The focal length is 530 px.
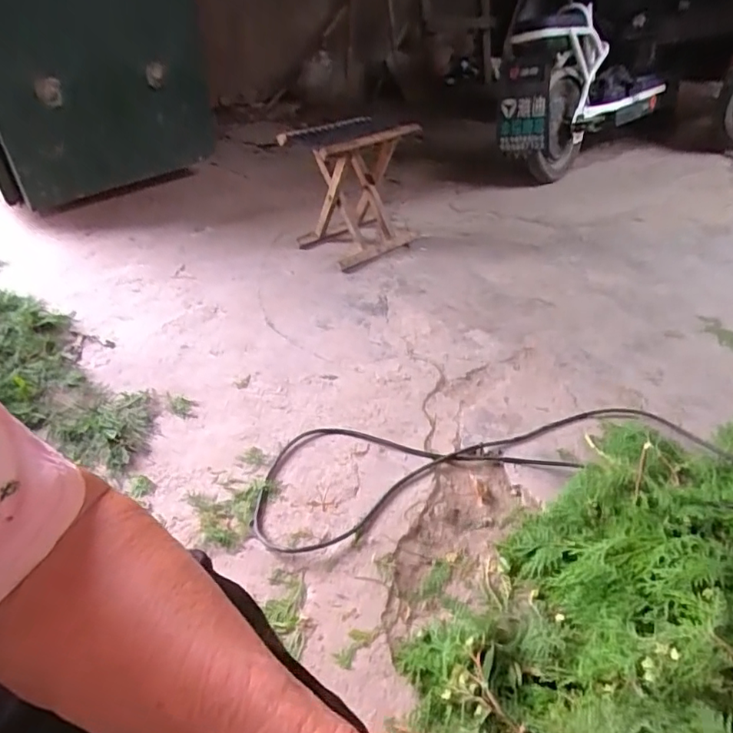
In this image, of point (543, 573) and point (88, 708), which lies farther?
point (543, 573)

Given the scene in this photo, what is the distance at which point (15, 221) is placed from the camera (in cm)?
163.4

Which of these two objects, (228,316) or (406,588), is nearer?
(406,588)

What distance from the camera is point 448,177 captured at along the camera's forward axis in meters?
2.09

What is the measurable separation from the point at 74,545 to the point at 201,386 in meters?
0.89

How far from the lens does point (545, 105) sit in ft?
5.87

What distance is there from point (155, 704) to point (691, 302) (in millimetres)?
1612

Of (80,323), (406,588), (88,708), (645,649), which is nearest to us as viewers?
(88,708)

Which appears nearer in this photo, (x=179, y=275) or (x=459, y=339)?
(x=459, y=339)

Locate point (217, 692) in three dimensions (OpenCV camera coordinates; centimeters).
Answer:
(-5.9, 12.9, 20.9)

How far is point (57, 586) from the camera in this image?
23.8 cm

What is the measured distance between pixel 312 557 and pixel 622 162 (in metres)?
2.06

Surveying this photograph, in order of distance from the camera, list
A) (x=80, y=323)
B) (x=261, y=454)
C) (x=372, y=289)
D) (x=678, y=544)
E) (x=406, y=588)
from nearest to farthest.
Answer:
(x=678, y=544)
(x=406, y=588)
(x=261, y=454)
(x=80, y=323)
(x=372, y=289)

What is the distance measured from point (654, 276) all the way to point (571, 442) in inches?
30.58

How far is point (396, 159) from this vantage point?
213.8cm

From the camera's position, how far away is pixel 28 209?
159.2 cm

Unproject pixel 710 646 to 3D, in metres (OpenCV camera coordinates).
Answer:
(0.354, 0.288, 0.543)

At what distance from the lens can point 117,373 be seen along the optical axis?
114.5cm

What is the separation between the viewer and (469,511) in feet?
2.96

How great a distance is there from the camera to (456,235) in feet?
5.35

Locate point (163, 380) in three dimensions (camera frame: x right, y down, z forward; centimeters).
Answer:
(-43.2, 3.0, 112.2)

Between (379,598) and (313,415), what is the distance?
408mm

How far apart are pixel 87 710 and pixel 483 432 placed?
88.2 cm
